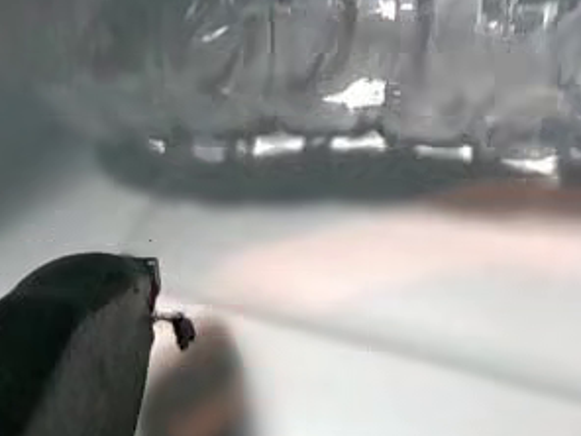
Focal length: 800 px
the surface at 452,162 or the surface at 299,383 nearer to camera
The surface at 299,383
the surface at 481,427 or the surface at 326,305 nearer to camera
The surface at 481,427
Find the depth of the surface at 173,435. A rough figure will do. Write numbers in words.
Eleven centimetres
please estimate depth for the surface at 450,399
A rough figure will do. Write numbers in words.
Eleven centimetres
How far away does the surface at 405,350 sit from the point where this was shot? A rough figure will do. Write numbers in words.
Twelve centimetres
